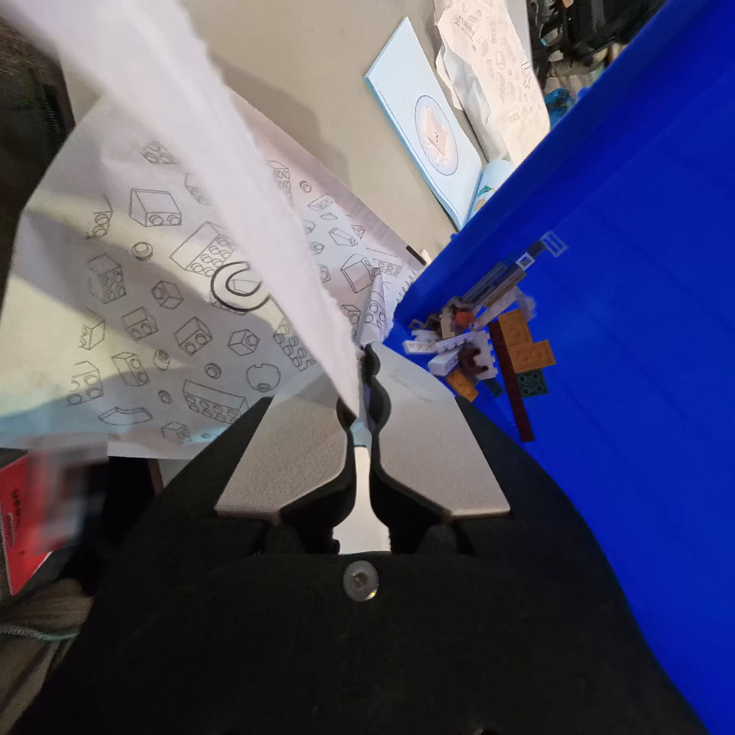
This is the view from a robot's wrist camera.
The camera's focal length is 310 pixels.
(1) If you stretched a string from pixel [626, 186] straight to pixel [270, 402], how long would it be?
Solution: 204 millimeters
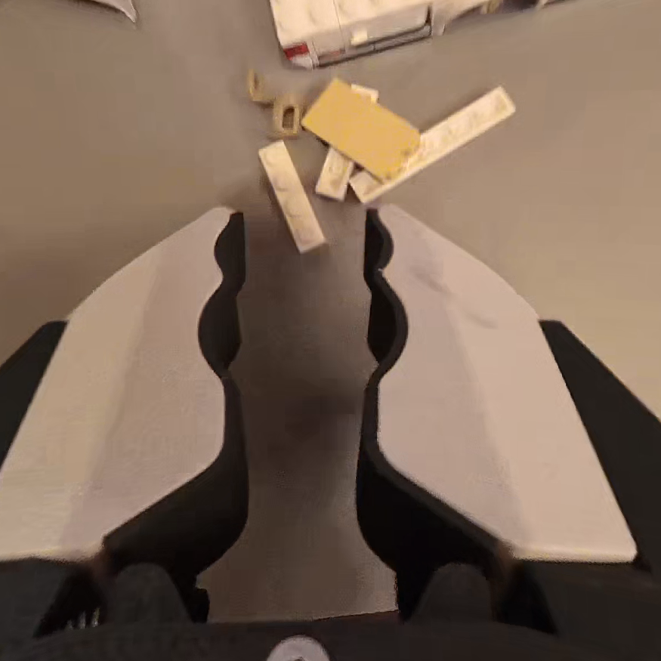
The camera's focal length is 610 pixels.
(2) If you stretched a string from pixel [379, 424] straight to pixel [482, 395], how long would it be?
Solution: 15 millimeters
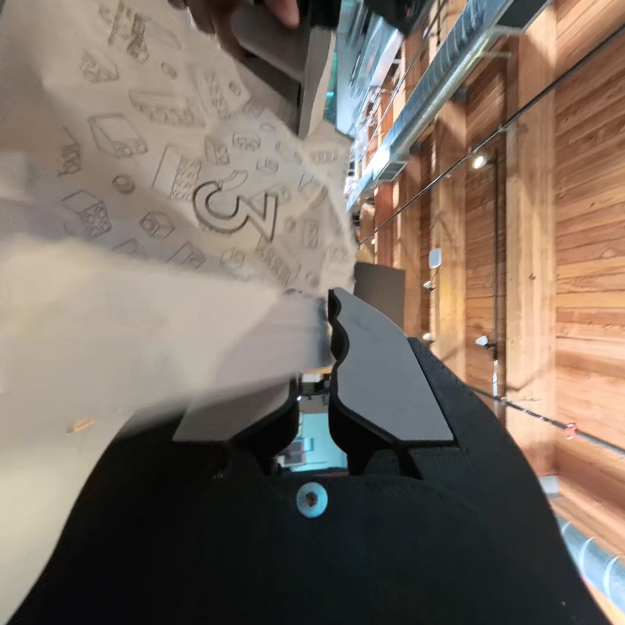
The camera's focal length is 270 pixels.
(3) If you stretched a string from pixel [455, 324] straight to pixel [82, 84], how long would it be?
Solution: 4121 millimeters
